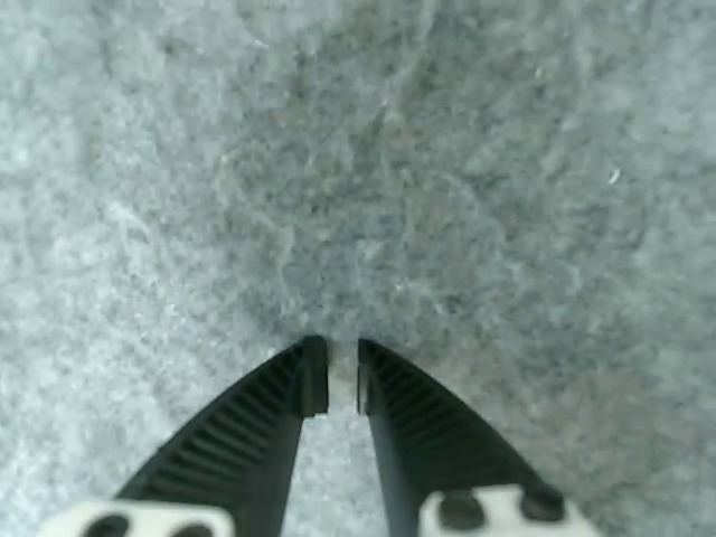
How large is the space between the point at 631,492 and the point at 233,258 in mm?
117

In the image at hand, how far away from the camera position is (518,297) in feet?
0.37

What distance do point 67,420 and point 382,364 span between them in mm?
84

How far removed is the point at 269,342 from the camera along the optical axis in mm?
123

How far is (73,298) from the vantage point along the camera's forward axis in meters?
0.12

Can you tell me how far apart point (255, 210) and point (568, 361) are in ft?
0.26

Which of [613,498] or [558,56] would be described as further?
[613,498]

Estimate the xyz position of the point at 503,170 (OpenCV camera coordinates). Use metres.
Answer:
(0.032, -0.019, 0.104)

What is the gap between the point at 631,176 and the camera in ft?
0.34

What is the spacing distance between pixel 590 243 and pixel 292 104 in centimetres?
6.9

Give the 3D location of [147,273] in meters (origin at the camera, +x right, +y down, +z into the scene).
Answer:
(-0.046, 0.002, 0.118)

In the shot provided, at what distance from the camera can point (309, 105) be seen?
103mm

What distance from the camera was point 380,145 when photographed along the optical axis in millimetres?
105

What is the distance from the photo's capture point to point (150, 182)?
0.11 meters

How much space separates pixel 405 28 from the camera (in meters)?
0.10

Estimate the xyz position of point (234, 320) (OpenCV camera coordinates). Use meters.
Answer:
(-0.027, 0.013, 0.121)

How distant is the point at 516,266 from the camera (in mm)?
111

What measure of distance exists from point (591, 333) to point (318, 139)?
7.5cm

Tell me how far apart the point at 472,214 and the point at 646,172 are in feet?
0.11
